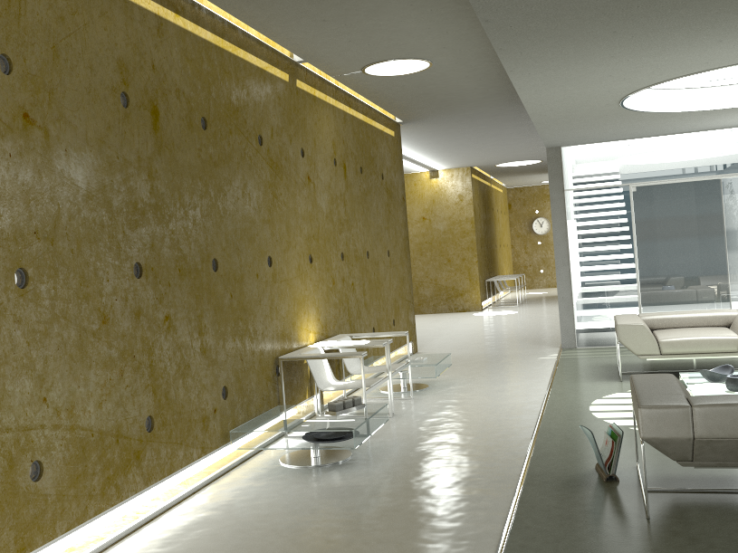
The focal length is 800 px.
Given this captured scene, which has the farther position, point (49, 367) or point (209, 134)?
point (209, 134)

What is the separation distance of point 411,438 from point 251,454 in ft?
4.05

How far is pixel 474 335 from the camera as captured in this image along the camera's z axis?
13352mm

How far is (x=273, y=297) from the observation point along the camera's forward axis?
6603 millimetres

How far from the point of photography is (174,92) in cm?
520

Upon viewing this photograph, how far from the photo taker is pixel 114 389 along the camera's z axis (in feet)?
14.3

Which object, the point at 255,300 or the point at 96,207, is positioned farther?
the point at 255,300

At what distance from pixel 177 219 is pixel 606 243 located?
7.05 meters

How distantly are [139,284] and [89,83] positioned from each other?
46.0 inches

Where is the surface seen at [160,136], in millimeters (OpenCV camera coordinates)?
(-1311, -883, 4994)

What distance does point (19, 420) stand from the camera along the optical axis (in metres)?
3.62

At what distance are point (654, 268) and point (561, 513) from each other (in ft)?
22.6

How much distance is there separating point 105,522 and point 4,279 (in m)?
1.49

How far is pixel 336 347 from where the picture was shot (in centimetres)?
711

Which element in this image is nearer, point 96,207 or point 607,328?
point 96,207

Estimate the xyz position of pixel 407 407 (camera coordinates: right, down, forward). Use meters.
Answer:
(0.35, 1.22, 7.51)

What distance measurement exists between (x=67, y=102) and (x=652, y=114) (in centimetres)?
646

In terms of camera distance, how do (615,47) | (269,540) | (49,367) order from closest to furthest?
1. (49,367)
2. (269,540)
3. (615,47)

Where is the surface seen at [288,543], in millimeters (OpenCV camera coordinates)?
(-412, 1360, 4113)

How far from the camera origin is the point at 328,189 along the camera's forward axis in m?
8.18

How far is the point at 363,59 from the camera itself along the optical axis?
758cm

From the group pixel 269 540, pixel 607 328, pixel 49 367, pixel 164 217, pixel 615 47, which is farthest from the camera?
pixel 607 328

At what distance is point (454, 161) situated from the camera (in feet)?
55.8
